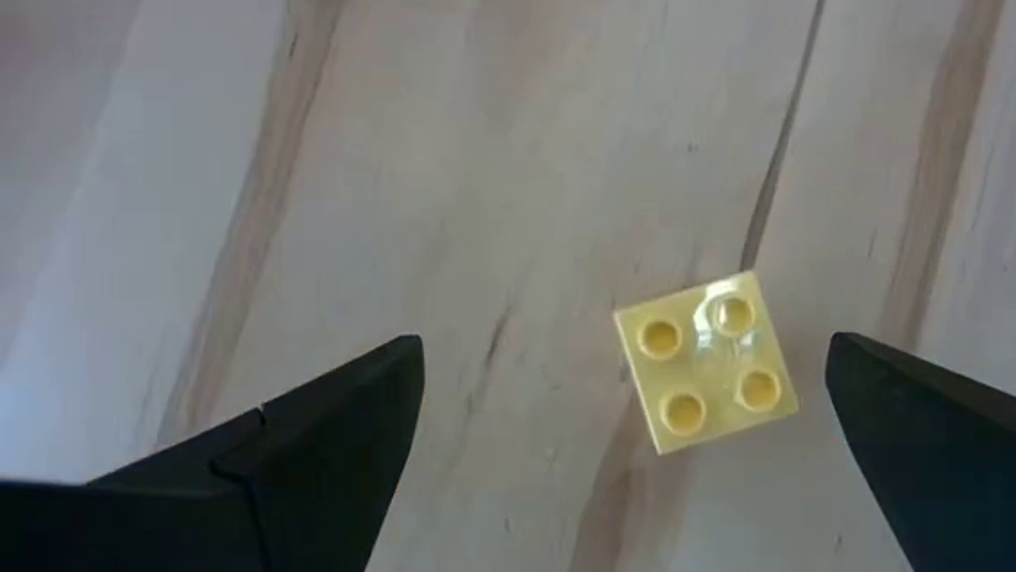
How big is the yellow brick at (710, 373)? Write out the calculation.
Physical span ≈ 3.1 cm
Edge pixels: (684, 292), (729, 432)
Span in pixels = √((729 - 684)² + (432 - 292)²) = 147 px
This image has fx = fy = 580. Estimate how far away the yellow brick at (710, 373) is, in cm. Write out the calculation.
Distance = focal length × physical span / span in pixels = 580 × 3.1 / 147 = 12.2 cm
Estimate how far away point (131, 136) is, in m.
0.149
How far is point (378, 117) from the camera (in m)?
0.148
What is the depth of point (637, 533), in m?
0.137
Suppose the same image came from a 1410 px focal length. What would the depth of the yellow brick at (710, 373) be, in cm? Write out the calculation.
Distance = focal length × physical span / span in pixels = 1410 × 3.1 / 147 = 29.7 cm
